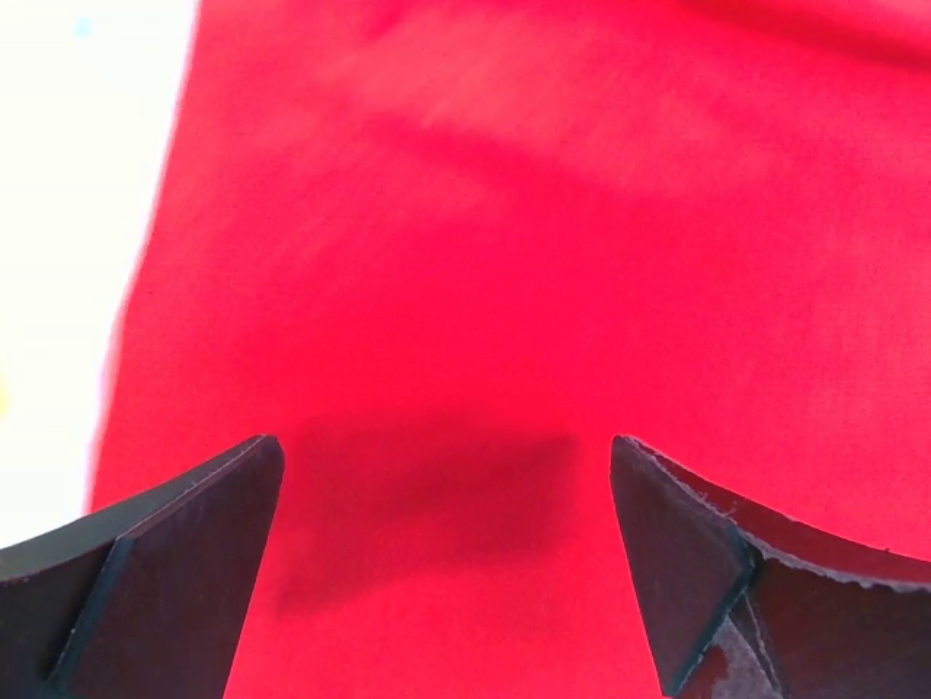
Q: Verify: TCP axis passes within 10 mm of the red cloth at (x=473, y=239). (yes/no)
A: No.
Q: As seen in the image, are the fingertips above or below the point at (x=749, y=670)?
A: Above.
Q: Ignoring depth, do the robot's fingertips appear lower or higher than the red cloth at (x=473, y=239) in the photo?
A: Lower.
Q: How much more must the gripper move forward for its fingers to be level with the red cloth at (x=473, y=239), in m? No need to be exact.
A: Around 0.06 m.
